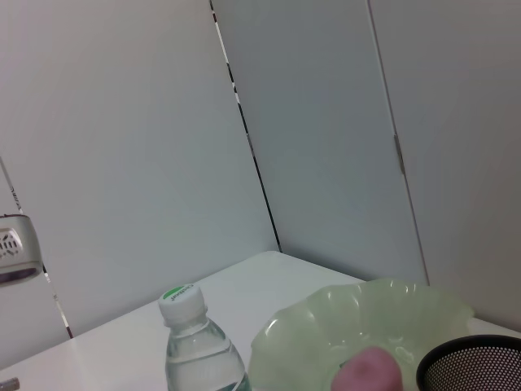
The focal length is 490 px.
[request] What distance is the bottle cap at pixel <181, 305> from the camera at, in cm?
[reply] 35.2cm
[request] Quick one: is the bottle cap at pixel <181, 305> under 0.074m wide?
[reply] yes
